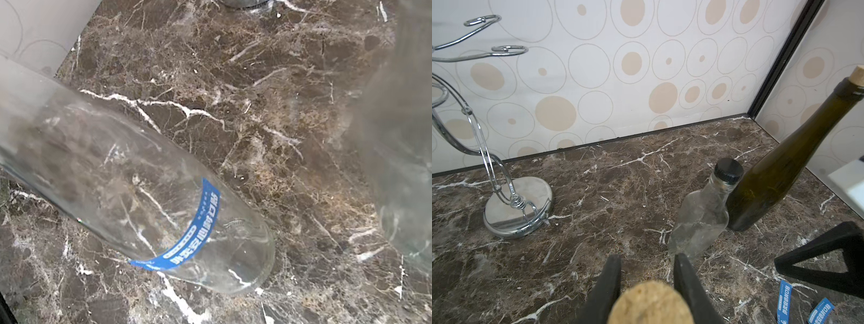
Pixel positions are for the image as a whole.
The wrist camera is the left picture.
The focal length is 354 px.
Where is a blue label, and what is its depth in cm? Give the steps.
Location: (187, 238)
Endpoints: (152, 270), (220, 192)
Size in pixels = √((220 − 152)² + (270 − 192)²) = 103 px
Actual size ≈ 5.6 cm
Depth = focal length × actual size / size in pixels = 354 × 5.6 / 103 = 19.2 cm
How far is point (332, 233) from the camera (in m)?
0.32
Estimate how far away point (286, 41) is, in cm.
40.9
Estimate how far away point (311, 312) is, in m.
0.30
